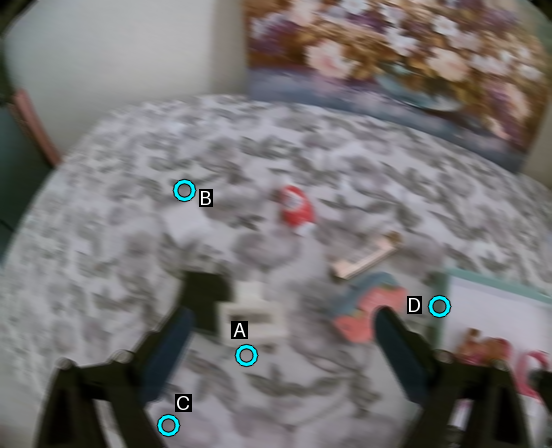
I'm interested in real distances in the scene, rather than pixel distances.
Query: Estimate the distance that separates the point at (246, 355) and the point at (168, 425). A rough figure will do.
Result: 111 millimeters
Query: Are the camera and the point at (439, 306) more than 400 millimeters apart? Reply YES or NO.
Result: NO
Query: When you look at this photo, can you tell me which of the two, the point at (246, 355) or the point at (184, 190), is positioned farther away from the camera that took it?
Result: the point at (184, 190)
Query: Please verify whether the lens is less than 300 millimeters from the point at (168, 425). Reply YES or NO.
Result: YES
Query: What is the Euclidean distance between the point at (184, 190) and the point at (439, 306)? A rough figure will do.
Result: 325 millimeters
